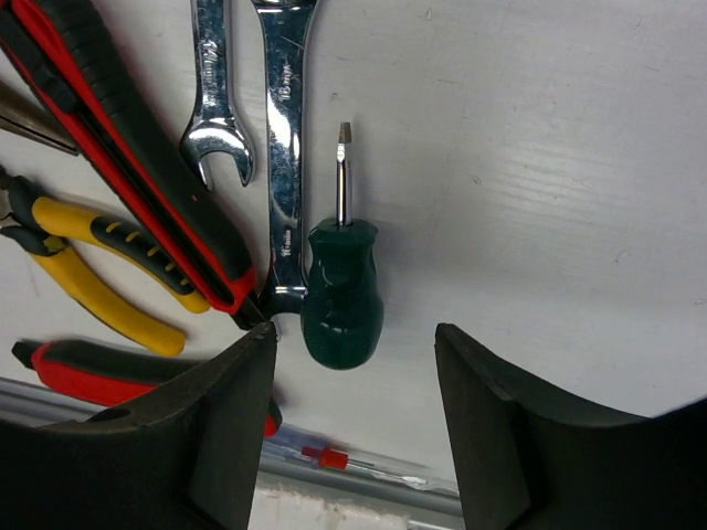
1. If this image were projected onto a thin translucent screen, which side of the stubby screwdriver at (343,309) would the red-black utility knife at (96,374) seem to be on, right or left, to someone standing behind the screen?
right
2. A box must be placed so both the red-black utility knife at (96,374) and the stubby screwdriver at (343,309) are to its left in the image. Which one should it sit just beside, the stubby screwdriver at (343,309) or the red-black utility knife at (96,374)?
the stubby screwdriver
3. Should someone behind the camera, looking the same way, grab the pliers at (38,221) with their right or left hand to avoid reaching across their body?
left
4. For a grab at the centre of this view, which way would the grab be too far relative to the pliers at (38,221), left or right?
right
